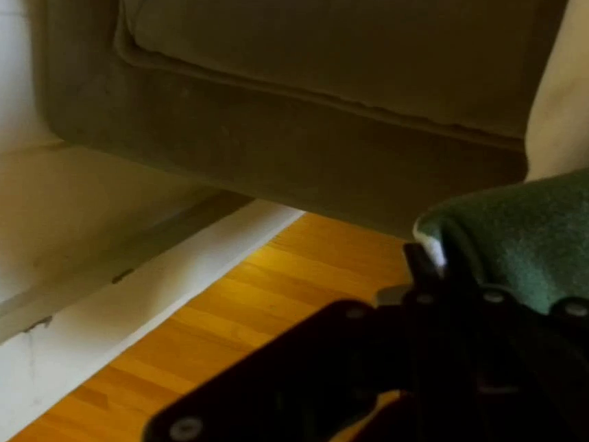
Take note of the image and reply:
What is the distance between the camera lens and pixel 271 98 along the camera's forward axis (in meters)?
0.257

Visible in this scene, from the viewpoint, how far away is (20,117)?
0.318 m

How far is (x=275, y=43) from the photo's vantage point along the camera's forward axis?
0.225 m

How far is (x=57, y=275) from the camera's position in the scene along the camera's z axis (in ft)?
1.233

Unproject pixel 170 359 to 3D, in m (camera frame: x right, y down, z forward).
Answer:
(-0.323, 0.364, 1.371)

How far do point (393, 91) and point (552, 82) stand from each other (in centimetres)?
6.5

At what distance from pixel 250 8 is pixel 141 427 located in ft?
4.990

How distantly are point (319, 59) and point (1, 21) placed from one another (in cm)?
18.7

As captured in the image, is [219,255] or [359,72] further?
[219,255]

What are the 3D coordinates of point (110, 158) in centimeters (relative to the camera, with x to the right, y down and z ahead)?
(-13.8, -4.8, 39.6)

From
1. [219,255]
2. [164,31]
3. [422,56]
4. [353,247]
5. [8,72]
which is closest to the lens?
[422,56]

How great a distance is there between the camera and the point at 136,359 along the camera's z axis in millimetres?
1428

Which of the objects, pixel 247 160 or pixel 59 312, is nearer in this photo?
pixel 247 160

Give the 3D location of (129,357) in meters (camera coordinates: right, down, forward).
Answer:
(-0.450, 0.376, 1.441)

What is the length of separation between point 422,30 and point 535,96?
0.052 meters

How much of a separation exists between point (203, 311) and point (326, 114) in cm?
108.8

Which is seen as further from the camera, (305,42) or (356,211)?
(356,211)

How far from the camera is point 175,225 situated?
0.479m

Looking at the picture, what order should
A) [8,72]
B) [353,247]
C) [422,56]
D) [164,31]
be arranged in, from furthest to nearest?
[353,247]
[8,72]
[164,31]
[422,56]

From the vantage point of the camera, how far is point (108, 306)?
389 mm

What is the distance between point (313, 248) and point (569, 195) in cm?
95.2

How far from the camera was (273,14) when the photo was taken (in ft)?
0.718

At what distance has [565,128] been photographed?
168 millimetres
